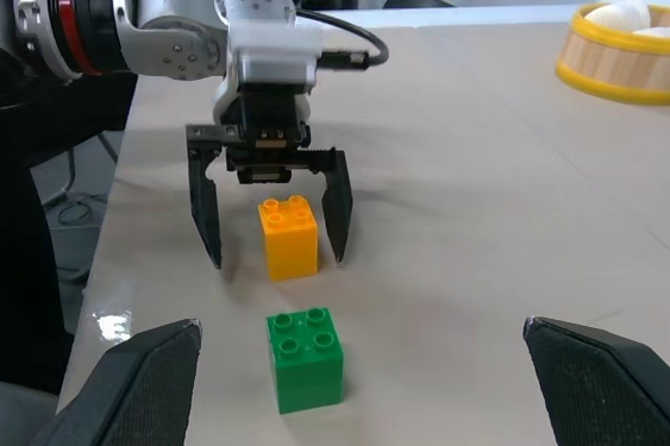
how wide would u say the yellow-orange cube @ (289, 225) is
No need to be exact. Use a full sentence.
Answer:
The width of the yellow-orange cube @ (289, 225) is 3 centimetres.
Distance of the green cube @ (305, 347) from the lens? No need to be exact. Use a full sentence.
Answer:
The distance between the lens and the green cube @ (305, 347) is 20 centimetres.
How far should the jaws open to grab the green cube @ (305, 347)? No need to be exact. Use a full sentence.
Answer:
The true width of the green cube @ (305, 347) is 3 centimetres.
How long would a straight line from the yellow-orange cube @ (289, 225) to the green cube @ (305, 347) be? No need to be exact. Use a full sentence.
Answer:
The green cube @ (305, 347) lies at a distance from the yellow-orange cube @ (289, 225) of about 9 centimetres.
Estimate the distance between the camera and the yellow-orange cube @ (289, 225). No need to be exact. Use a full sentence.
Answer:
Seen from the camera, the yellow-orange cube @ (289, 225) lies at a depth of 27 centimetres.
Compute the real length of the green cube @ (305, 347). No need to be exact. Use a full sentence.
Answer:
The longest measurement of the green cube @ (305, 347) is around 4 centimetres.
